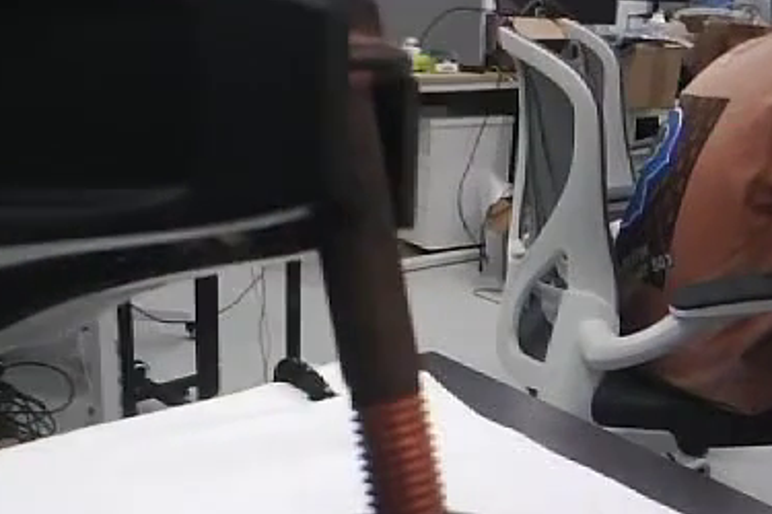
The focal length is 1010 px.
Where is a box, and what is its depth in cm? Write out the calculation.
Position in the image: (653, 62)
Endpoints: (654, 42), (654, 109)
Size in pixels = 109 - 42 = 67 px
True size ≈ 21.8 cm
Depth = focal length × true size / size in pixels = 1010 × 21.8 / 67 = 328.6 cm
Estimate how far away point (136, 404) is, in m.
2.518
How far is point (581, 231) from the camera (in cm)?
156.9
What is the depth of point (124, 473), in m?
0.671
